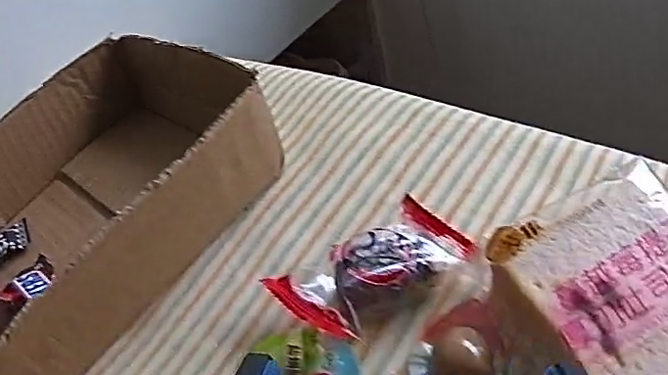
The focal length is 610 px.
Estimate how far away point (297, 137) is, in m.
0.362
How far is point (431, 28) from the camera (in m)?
0.801
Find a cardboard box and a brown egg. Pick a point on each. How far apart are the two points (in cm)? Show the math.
Cardboard box: at (145, 145), depth ~ 37.5 cm
Brown egg: at (460, 357), depth ~ 23.5 cm
Offset in the image plane ~ 22.2 cm
Depth offset = 37.5 - 23.5 = 14.0 cm
Straight-line distance = sqrt(offset in the image plane**2 + depth offset**2) = sqrt(22.2**2 + 14.0**2) = 26.2 cm
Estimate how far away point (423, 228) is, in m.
0.280
